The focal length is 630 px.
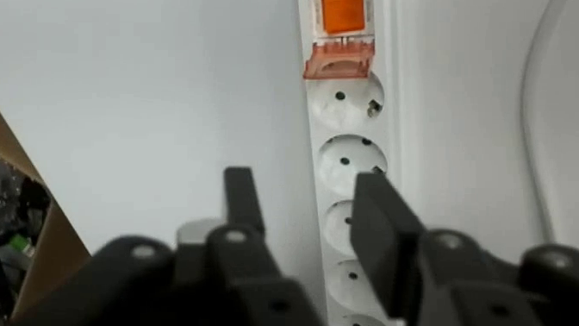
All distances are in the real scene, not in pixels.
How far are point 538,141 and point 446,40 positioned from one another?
0.08m

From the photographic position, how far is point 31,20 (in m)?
0.42

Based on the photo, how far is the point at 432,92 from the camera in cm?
38.3

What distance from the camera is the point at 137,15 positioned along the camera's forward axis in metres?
0.40

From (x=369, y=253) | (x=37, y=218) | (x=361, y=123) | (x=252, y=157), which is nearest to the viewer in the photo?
(x=369, y=253)

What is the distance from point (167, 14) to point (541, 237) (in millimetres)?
267

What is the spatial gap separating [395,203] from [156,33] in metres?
0.29

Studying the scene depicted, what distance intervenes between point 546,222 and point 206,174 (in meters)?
0.21

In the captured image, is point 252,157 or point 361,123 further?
point 252,157

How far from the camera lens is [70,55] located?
0.43 m

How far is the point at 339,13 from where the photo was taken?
1.149 ft

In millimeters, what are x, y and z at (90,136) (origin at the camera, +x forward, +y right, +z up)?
(454, -148, 19)

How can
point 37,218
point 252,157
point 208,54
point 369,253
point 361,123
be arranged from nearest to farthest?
point 369,253
point 361,123
point 208,54
point 252,157
point 37,218

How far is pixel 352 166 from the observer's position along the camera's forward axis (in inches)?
15.36

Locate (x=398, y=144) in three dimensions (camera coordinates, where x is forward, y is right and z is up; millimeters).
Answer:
(393, 64, 11)

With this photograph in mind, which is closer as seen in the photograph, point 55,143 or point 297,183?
point 297,183

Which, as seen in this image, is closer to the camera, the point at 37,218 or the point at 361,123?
the point at 361,123

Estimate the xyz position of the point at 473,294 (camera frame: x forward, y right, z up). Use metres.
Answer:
(0.108, 0.029, -0.021)

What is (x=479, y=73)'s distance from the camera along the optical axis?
37.2cm

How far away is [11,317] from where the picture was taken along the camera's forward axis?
37.20 inches

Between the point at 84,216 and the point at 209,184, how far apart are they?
11.9 cm

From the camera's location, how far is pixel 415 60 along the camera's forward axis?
1.235 ft

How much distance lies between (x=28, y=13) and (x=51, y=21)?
0.059 feet
